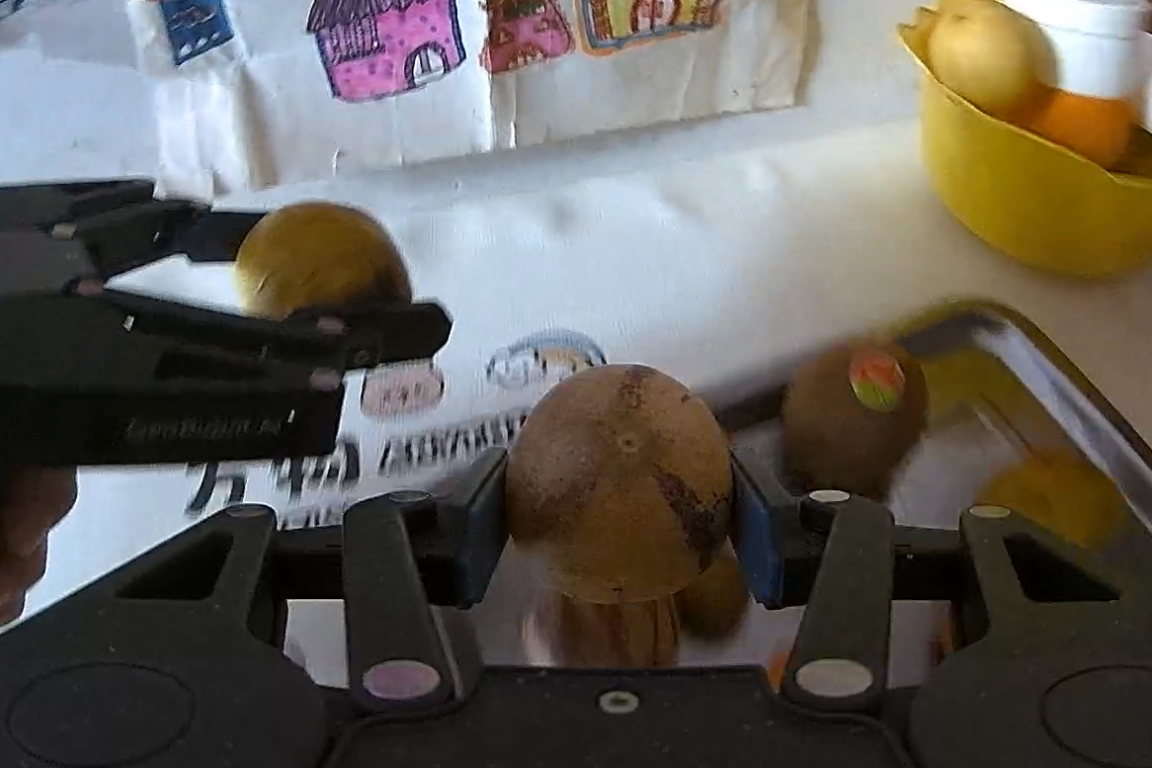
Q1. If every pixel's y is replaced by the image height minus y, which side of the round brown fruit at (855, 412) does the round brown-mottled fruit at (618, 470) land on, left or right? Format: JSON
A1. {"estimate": "left"}

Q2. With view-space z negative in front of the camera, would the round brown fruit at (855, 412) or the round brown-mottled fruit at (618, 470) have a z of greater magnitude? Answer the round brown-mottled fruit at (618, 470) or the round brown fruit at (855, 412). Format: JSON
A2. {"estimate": "the round brown fruit"}

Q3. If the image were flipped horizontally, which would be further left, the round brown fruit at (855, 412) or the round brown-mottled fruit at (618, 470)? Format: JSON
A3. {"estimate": "the round brown fruit"}

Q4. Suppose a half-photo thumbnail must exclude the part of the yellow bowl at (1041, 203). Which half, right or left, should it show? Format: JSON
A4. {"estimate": "left"}

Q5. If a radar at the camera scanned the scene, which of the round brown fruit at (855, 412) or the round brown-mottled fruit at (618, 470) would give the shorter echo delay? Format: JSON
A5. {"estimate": "the round brown-mottled fruit"}

